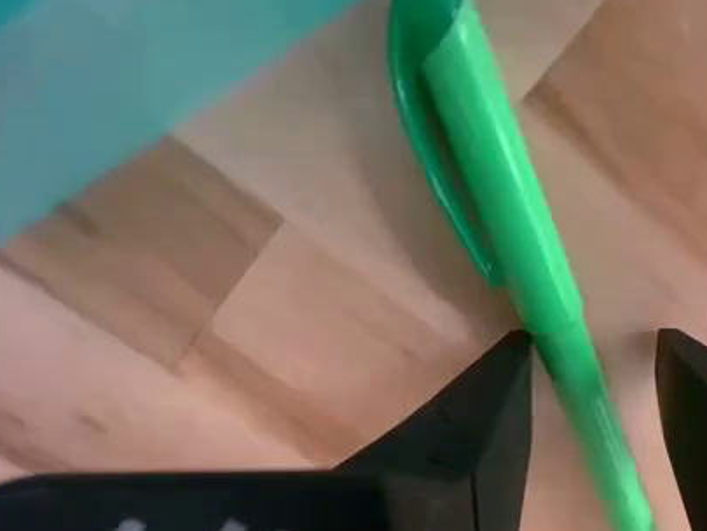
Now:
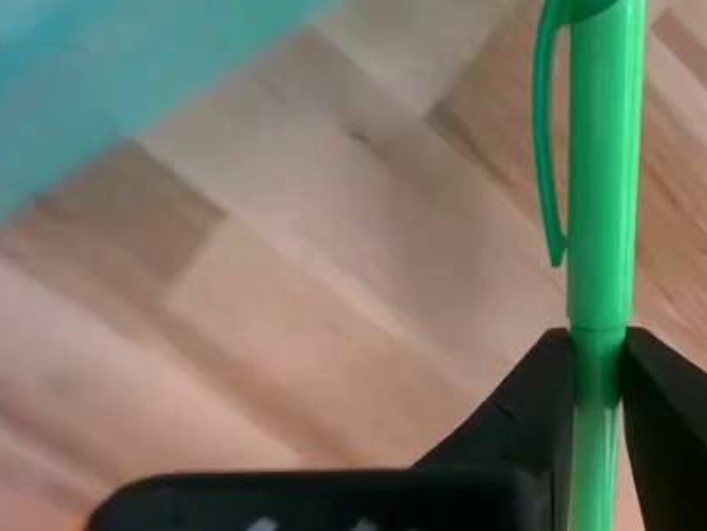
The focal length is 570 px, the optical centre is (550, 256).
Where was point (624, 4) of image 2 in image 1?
moved
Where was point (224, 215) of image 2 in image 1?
[279, 222]
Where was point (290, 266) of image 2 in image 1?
[359, 282]
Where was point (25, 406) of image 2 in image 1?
[55, 447]
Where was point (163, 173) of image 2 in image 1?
[208, 176]
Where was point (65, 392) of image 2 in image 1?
[100, 431]
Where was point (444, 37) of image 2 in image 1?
out of view
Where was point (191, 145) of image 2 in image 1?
[241, 141]
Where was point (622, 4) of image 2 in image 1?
moved
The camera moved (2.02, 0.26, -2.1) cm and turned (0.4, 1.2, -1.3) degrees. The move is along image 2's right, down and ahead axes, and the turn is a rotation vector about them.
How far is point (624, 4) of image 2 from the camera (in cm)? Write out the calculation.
Same point in image 1: it moved, so can't triangulate
Depth by eye ≈ 8.5 cm
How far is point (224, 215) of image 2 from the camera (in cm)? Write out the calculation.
Same point in image 1: (279, 222)
Lens distortion: small
With the camera's turn undone = (279, 222) rotated by (-0.4, -1.2, 1.3) degrees = (265, 219)
Disparity in x = 265 - 224 = 41 px
Pixels from centre = 265 - 550 = -285 px
Depth = (focal length · move right - pixels from centre · move ahead) / disparity = (570 · 2.02 - (-285) · (-2.1)) / 41 = (1151.4 - 598.5) / 41 = 552.9 / 41 = 13.5 cm
